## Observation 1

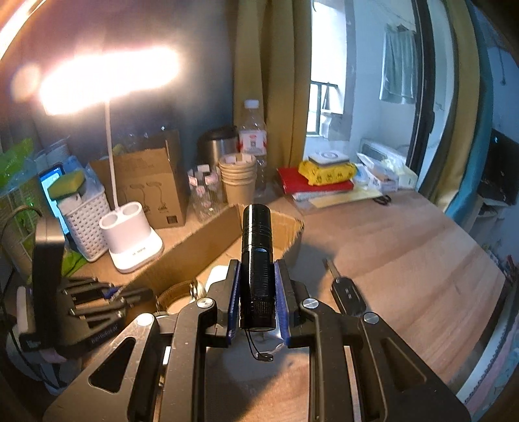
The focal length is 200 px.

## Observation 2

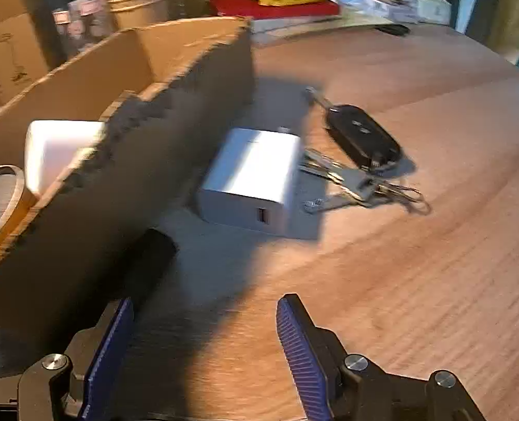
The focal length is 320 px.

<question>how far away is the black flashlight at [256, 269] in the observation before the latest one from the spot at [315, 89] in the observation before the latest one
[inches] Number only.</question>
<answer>95.7</answer>
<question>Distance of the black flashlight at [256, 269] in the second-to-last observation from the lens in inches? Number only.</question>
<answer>4.5</answer>
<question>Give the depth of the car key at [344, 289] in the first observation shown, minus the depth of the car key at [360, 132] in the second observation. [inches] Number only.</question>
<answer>1.3</answer>
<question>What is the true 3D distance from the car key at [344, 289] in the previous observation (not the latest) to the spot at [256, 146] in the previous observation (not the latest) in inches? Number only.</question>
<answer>12.7</answer>
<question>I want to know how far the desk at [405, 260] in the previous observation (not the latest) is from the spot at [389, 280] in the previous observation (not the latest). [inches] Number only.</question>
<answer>2.7</answer>
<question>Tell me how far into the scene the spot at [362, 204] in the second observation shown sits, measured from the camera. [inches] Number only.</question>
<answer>7.3</answer>
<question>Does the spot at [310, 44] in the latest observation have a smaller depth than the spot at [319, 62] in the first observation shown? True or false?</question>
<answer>true</answer>
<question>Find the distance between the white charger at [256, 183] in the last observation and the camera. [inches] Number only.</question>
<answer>6.3</answer>
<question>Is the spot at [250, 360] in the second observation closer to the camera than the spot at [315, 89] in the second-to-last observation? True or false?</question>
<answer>true</answer>
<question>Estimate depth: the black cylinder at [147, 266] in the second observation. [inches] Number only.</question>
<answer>5.8</answer>
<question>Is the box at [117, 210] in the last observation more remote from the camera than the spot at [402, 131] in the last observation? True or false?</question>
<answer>false</answer>
